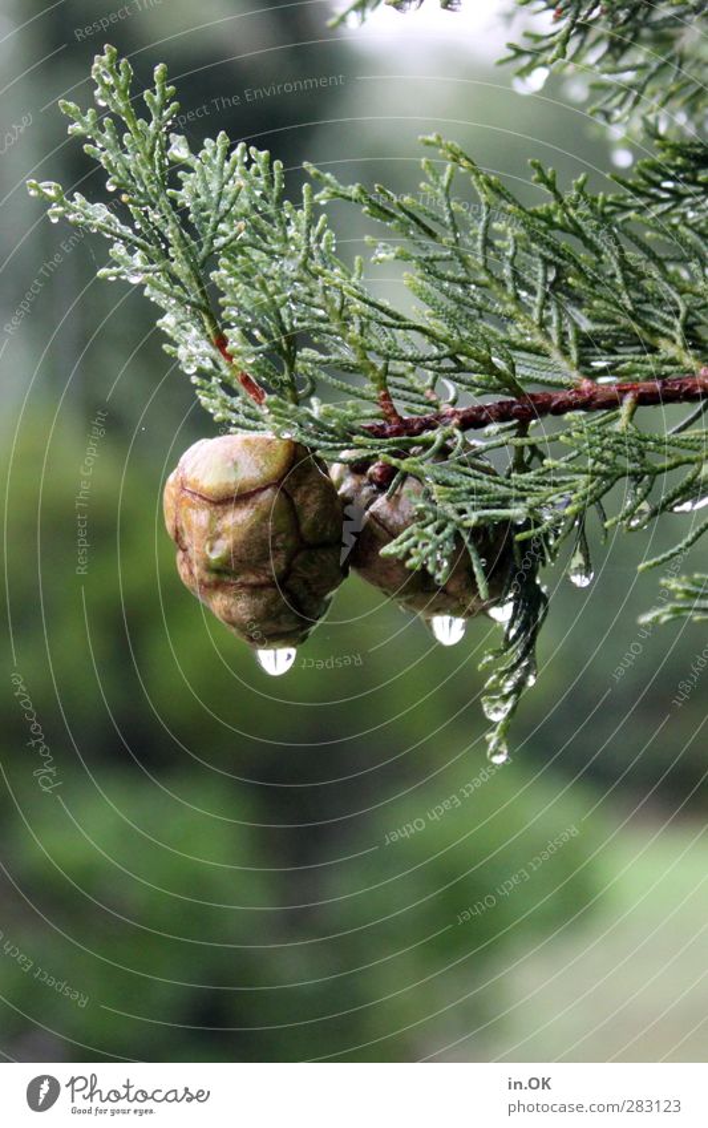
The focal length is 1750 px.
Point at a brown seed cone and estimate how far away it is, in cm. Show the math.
Position in the image: (255, 536)
Endpoints: (221, 437), (295, 645)
Size in the image = √((295 - 221)² + (645 - 437)²) = 221 px
Actual size ≈ 2.9 cm
Depth = focal length · actual size / size in the image = 1750 · 2.9 / 221 = 23.0 cm
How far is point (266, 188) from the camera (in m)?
0.257
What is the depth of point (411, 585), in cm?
24.0
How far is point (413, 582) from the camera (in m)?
0.240
